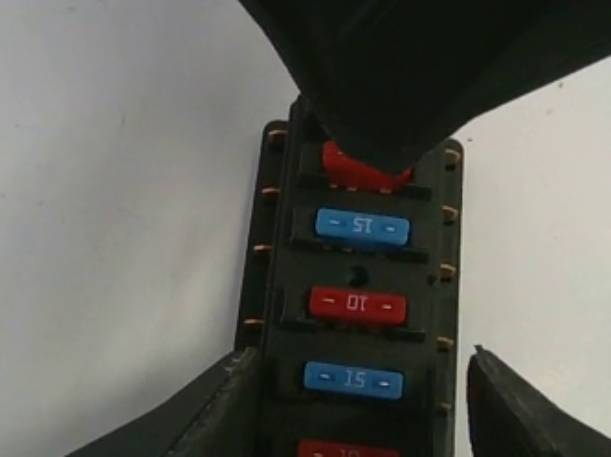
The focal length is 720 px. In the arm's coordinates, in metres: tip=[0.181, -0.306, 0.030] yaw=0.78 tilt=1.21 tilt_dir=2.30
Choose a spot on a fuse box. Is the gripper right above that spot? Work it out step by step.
Fuse box: at (356, 327)
Where the gripper would land: (333, 360)
Error right in the image ≈ 0.004 m
Error up in the image ≈ 0.006 m
Image right, in the arm's axes = (cos(yaw), sin(yaw)) = (cos(0.78), sin(0.78)) = (0.711, 0.703)
Image up, in the arm's axes = (-sin(yaw), cos(yaw)) = (-0.703, 0.711)
Move = error right × image right + error up × image up = 0.004 × (0.711, 0.703) + 0.006 × (-0.703, 0.711) = (-0.001, 0.007) m
Goal = tip + move = (0.181, -0.306) + (-0.001, 0.007) = (0.180, -0.299) m
Length of the move = √((-0.001)² + 0.007²) = 0.007 m
Lined up (within 0.02 m)? 0.007 < 0.02, so yes
